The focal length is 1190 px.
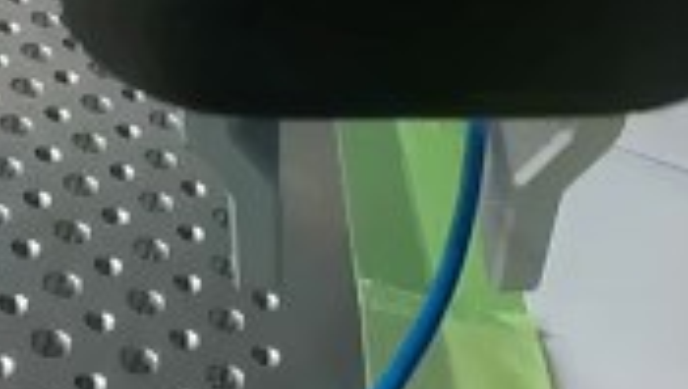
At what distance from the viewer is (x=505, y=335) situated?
1.039ft

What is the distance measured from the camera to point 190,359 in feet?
0.887

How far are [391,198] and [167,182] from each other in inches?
2.70

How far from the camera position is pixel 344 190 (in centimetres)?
34.7

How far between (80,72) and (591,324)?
0.165 meters

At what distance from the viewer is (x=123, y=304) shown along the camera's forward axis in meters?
0.277

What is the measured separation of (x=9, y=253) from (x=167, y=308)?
0.039 meters

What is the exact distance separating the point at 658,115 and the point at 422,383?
22.3cm

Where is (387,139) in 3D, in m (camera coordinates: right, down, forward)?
(0.014, -0.017, 0.378)

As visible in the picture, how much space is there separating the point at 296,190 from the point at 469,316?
0.062 m

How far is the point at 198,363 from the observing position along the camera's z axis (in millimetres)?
269

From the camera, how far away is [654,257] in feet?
1.249

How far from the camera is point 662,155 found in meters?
0.444

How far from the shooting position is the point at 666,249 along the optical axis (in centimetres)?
38.6

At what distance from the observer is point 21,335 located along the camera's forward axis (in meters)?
0.259

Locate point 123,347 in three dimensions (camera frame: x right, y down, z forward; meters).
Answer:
(-0.050, 0.035, 0.266)

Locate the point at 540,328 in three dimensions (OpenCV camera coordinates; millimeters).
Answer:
(53, 36, 327)
